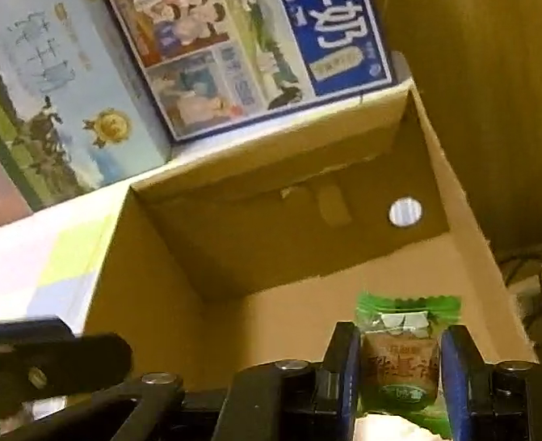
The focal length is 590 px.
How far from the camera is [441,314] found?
142 mm

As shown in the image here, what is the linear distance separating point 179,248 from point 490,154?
1.792 ft

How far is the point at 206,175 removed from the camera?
419 mm

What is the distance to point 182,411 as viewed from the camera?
0.090m

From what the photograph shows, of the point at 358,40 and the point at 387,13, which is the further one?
the point at 387,13

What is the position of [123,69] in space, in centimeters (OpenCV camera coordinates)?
(-16.9, -16.3, 64.9)

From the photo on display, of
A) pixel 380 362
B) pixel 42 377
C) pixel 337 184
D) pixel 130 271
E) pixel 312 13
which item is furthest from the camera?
pixel 312 13

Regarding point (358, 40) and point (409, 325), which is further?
point (358, 40)

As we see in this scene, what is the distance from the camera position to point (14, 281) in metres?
0.655

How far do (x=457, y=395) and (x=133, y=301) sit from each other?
1.000 feet

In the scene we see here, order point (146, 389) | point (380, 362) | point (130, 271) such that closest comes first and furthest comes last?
point (146, 389) < point (380, 362) < point (130, 271)

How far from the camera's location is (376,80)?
65.7cm

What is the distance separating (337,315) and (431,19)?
1.466 feet

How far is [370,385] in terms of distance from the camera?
0.444 ft

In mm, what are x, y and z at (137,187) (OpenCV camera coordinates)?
(-96, -23, 427)

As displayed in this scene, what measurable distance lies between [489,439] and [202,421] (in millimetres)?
47

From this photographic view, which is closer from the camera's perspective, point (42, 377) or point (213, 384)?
point (42, 377)

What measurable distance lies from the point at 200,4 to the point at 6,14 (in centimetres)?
21.8

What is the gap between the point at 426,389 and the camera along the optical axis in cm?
13.1

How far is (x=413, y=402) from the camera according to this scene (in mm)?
131

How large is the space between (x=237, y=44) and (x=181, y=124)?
0.414ft

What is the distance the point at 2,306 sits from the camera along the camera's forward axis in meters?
0.629

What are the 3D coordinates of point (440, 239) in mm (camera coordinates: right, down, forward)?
(129, 15, 451)
